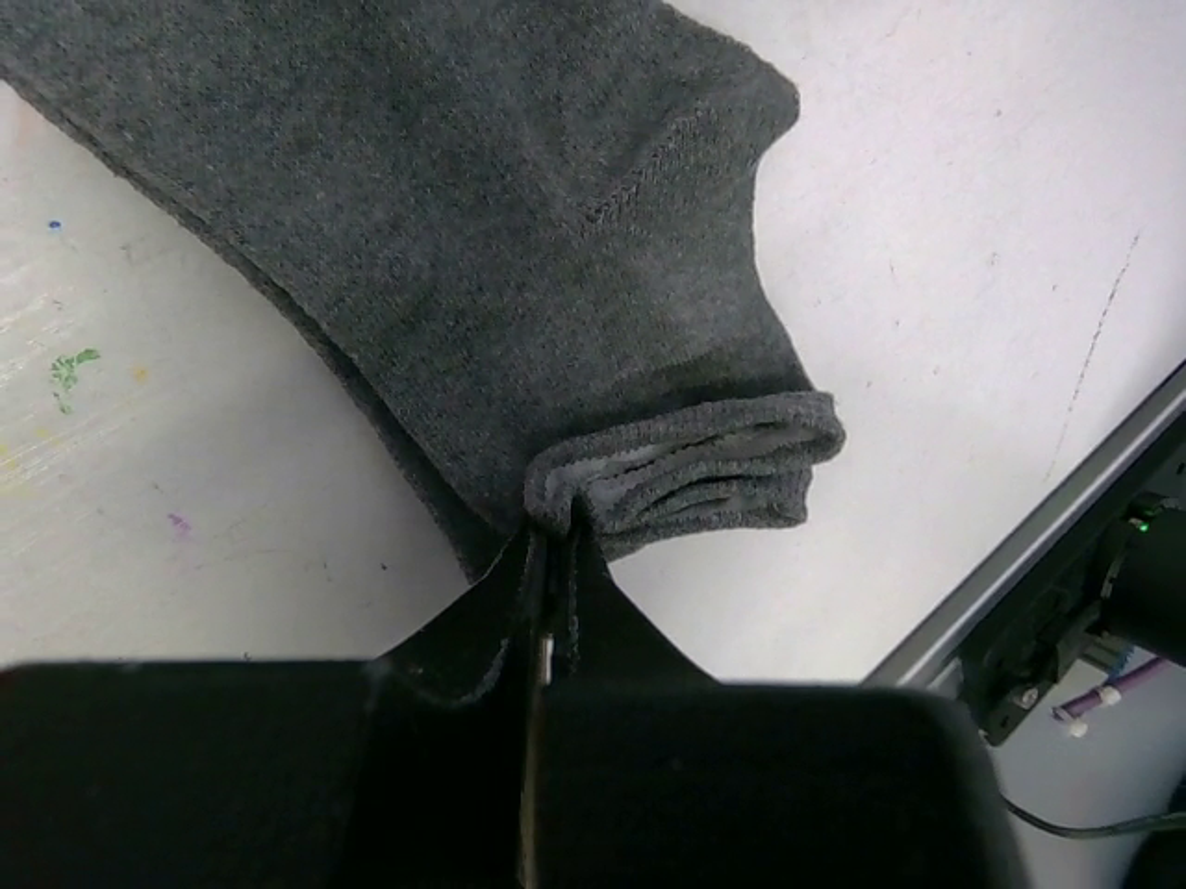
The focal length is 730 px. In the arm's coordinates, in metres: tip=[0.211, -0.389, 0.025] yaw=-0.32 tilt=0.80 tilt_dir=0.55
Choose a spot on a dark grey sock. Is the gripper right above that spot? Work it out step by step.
Dark grey sock: pixel (488, 195)
Spot straight below the gripper: (528, 513)
Offset right in the image: about -0.012 m
Offset up in the image: about 0.067 m
Image right, in the arm's axes = (cos(yaw), sin(yaw)) = (cos(-0.32), sin(-0.32)) = (0.949, -0.315)
Image up, in the arm's axes = (-sin(yaw), cos(yaw)) = (0.315, 0.949)
Move = offset right * image right + offset up * image up = -0.012 * (0.949, -0.315) + 0.067 * (0.315, 0.949) = (0.010, 0.067) m
New position = tip + move = (0.211, -0.389) + (0.010, 0.067) = (0.221, -0.322) m
Length of the move = sqrt(0.010^2 + 0.067^2) = 0.068 m
Lined up (within 0.02 m)? 0.068 >= 0.02, so no
